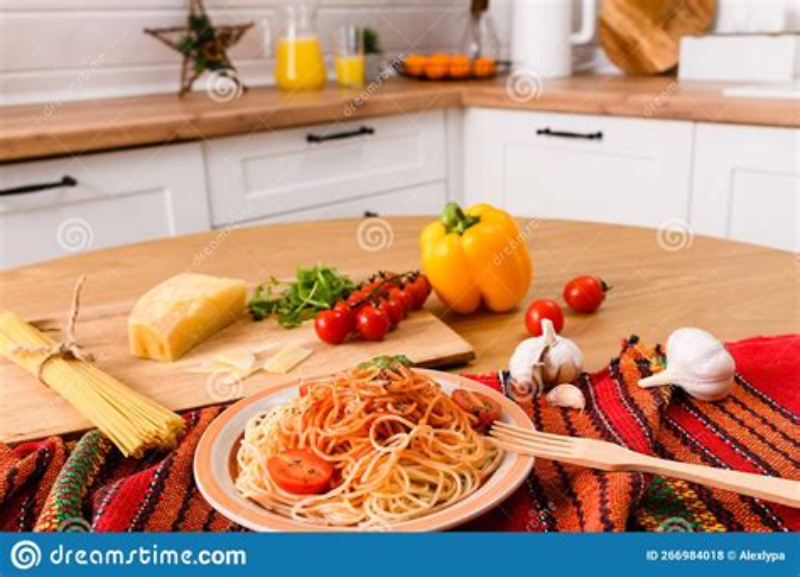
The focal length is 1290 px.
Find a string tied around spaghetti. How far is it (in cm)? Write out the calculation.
Position in the image: (68, 339)
Edges: (41, 380), (85, 277)
Apparent span = √((85 - 41)² + (380 - 277)²) = 112 px
Actual span ≈ 8.8 cm
Depth = focal length × actual span / apparent span = 1290 × 8.8 / 112 = 101.4 cm
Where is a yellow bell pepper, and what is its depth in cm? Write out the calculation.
Position in the image: (476, 258)
Edges: (431, 223), (522, 297)
Apparent span = √((522 - 431)² + (297 - 223)²) = 117 px
Actual span ≈ 10.5 cm
Depth = focal length × actual span / apparent span = 1290 × 10.5 / 117 = 115.8 cm
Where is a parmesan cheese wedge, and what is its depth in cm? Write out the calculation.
Position in the image: (183, 314)
Edges: (129, 339), (245, 285)
Apparent span = √((245 - 129)² + (339 - 285)²) = 128 px
Actual span ≈ 10.8 cm
Depth = focal length × actual span / apparent span = 1290 × 10.8 / 128 = 108.8 cm
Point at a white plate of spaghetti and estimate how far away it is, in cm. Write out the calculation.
Position in the image: (360, 452)
Edges: (194, 466), (532, 426)
Apparent span = √((532 - 194)² + (466 - 426)²) = 340 px
Actual span ≈ 22.6 cm
Depth = focal length × actual span / apparent span = 1290 × 22.6 / 340 = 85.7 cm
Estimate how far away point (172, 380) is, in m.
1.026
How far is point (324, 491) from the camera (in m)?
0.836
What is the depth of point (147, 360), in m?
1.065
